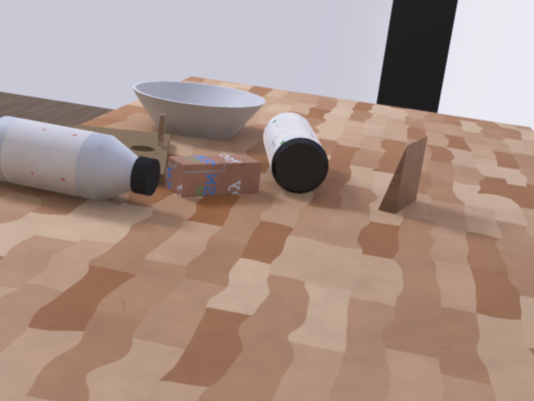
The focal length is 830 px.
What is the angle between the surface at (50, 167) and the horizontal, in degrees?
90 degrees

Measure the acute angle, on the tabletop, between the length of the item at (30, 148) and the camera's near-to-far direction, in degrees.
77 degrees

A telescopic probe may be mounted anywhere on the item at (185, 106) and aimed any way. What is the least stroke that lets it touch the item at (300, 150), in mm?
57 millimetres

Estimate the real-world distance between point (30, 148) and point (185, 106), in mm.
275 millimetres

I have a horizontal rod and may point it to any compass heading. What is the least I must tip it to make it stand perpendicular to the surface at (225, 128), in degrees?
38 degrees

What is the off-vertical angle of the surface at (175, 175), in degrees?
0 degrees

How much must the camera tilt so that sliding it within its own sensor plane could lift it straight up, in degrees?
16 degrees

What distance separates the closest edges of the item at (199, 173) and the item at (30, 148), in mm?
35 millimetres

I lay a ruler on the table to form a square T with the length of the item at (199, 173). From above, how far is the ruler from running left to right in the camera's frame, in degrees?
56 degrees

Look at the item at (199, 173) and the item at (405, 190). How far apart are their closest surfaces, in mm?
110 millimetres

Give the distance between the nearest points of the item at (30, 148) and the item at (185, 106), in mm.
220 millimetres

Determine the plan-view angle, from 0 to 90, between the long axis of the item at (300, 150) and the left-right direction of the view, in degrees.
86 degrees

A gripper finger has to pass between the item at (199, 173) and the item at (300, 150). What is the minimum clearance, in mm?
14 millimetres

